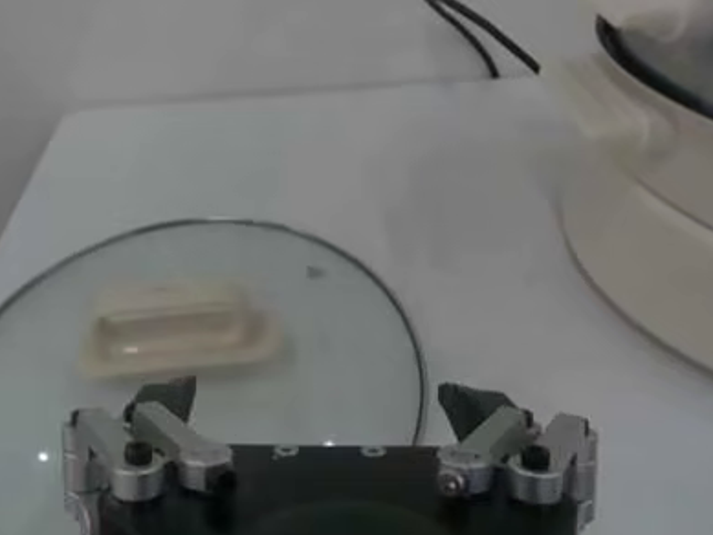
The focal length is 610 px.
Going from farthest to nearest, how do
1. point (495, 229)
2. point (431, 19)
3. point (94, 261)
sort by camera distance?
point (431, 19) → point (495, 229) → point (94, 261)

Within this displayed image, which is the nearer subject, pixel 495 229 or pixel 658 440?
pixel 658 440

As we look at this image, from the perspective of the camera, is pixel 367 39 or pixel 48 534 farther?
pixel 367 39

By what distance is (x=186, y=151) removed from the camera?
0.53m

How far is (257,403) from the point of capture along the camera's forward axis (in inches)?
13.34

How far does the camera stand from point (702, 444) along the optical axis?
340 mm

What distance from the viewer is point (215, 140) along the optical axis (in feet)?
1.80

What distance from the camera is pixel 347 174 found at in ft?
1.69

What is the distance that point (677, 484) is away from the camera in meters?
0.32

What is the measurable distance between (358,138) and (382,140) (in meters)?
0.02

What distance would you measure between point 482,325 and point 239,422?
166mm

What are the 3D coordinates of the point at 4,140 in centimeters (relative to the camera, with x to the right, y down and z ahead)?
(-36.3, -13.1, 57.9)

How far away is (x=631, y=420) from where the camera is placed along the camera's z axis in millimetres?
350

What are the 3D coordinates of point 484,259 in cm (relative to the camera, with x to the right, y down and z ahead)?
(8.9, -0.6, 44.2)

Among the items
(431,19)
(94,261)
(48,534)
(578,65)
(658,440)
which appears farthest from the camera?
(431,19)

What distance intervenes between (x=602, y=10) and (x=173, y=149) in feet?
1.23

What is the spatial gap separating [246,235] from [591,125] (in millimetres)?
239

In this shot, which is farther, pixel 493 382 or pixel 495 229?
pixel 495 229

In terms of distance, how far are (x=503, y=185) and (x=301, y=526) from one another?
0.41m

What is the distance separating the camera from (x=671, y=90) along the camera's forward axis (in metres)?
0.32

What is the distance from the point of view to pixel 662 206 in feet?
1.15

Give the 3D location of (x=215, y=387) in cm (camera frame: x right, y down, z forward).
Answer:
(-8.2, 6.9, 34.5)

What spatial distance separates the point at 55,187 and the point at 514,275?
376 millimetres
